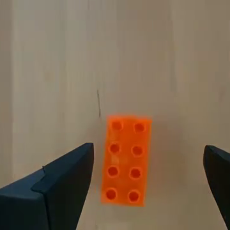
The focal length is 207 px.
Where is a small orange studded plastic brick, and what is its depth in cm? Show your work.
Position in the image: (128, 159)
Opposite edges: (122, 204), (130, 115)
Span in pixels = √((130 - 122)² + (204 - 115)²) = 89 px
Real span ≈ 6.4 cm
Depth = focal length · real span / span in pixels = 207 · 6.4 / 89 = 14.9 cm
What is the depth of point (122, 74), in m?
0.18
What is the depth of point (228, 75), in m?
0.18
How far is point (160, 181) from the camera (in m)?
0.17
